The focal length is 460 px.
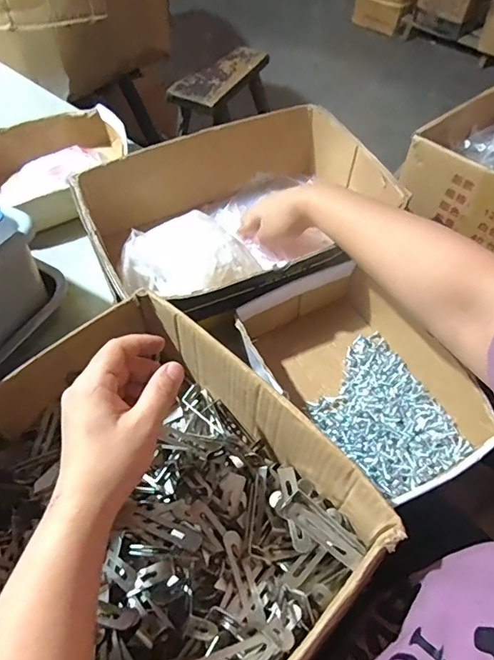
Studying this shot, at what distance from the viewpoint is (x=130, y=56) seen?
51.73 inches

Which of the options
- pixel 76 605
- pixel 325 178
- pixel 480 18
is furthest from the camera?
pixel 480 18

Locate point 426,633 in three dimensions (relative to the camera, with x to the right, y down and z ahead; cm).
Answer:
(11.8, 19.9, 30.1)

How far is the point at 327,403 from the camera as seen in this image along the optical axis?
0.491m

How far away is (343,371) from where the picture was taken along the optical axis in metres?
0.514

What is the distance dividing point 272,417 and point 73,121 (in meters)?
0.579

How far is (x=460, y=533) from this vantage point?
23.03 inches

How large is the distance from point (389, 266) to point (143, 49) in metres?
1.270

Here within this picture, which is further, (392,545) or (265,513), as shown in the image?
(265,513)

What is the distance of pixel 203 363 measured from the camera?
0.441 m

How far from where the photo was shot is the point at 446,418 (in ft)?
1.556

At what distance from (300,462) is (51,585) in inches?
8.50

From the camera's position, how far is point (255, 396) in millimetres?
389

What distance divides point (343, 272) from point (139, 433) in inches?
11.40

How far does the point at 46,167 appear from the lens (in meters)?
0.663

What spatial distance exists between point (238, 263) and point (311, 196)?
11.5cm

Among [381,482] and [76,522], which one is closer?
[76,522]

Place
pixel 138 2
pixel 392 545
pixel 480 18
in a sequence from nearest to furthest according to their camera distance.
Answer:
1. pixel 392 545
2. pixel 138 2
3. pixel 480 18

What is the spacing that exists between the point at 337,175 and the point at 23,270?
16.44 inches

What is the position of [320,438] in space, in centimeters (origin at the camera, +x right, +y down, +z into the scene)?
(5.6, 8.3, 34.9)

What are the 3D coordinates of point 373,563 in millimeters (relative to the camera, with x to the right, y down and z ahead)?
(83, 154, 300)

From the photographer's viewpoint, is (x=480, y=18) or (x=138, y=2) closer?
(x=138, y=2)

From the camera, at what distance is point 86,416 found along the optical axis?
29.6cm
